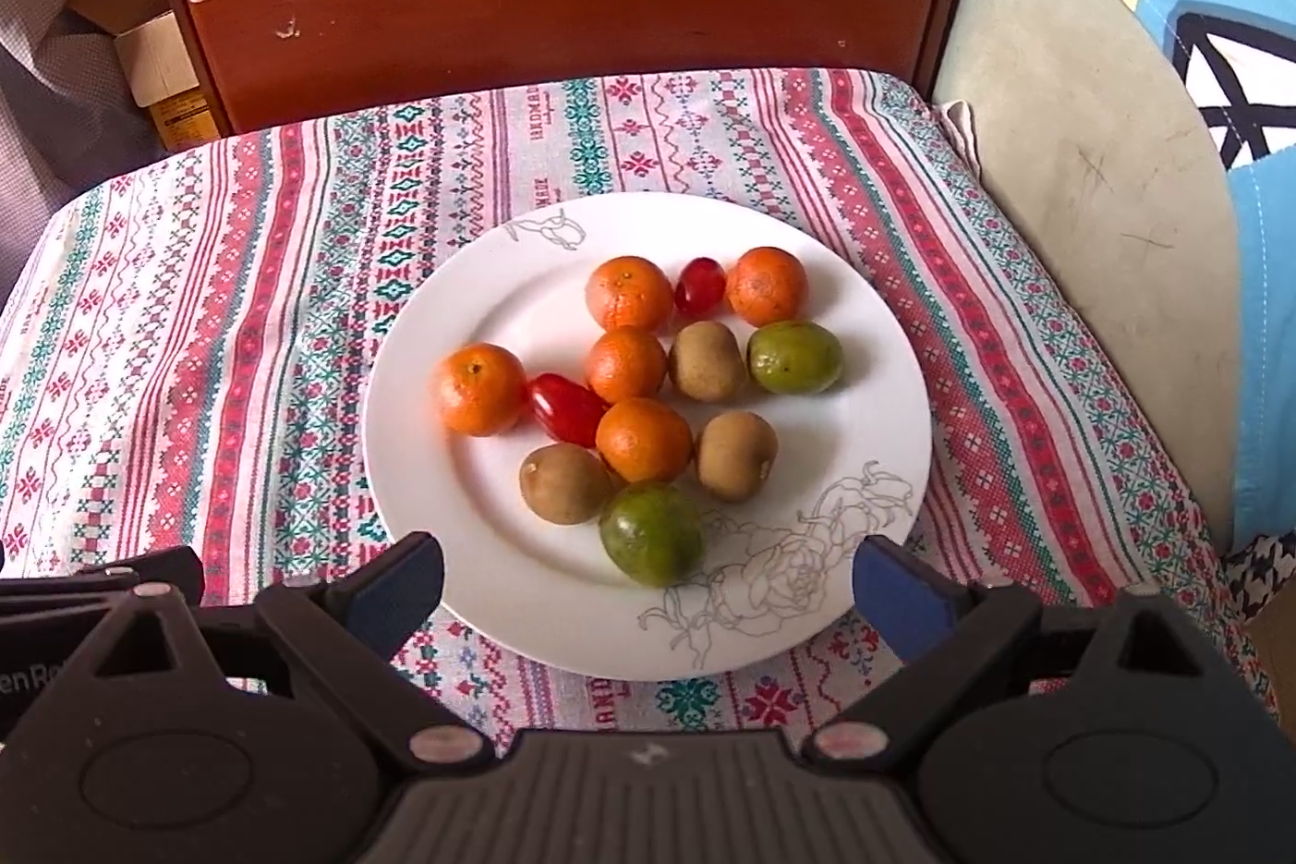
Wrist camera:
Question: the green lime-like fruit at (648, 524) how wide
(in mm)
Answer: Looks like 32 mm.

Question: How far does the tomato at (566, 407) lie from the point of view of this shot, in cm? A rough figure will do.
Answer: Close to 23 cm.

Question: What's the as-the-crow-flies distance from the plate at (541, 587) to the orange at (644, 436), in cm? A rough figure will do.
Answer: Roughly 6 cm in a straight line.

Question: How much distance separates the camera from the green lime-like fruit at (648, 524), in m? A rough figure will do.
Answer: Maybe 0.19 m.

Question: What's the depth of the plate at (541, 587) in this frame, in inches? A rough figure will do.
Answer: Roughly 8 in.

